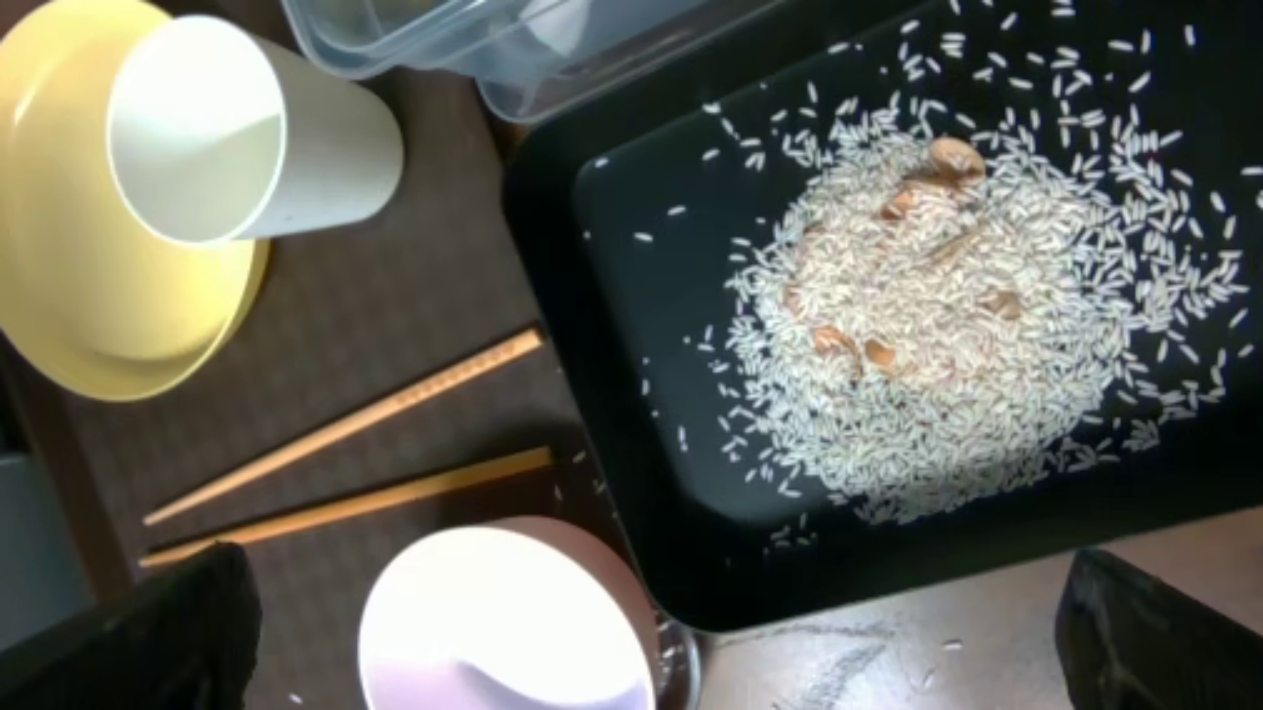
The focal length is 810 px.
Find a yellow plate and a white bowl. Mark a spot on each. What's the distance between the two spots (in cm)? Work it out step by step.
Yellow plate: at (118, 303), depth ≈ 39.1 cm
White bowl: at (508, 623), depth ≈ 34.0 cm
Gap across the image ≈ 24.1 cm
Depth gap = 39.1 - 34.0 = 5.1 cm
Total distance = √(gap across the image² + depth gap²) = √(24.1² + 5.1²) = 24.6 cm
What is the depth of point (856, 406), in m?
0.291
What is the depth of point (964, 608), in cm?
29.1
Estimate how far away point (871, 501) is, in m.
0.293
